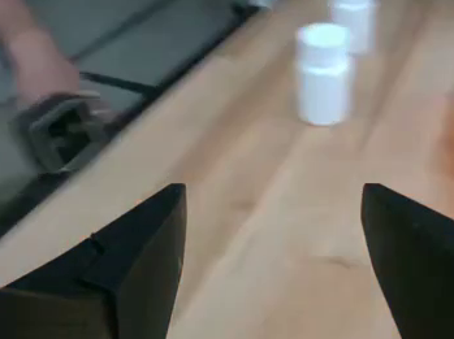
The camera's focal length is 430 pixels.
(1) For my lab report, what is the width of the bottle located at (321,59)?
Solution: ~4.0 centimeters.
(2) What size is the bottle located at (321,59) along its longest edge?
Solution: ~7.6 centimeters.
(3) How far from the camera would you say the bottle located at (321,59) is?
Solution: ~29.9 centimeters.
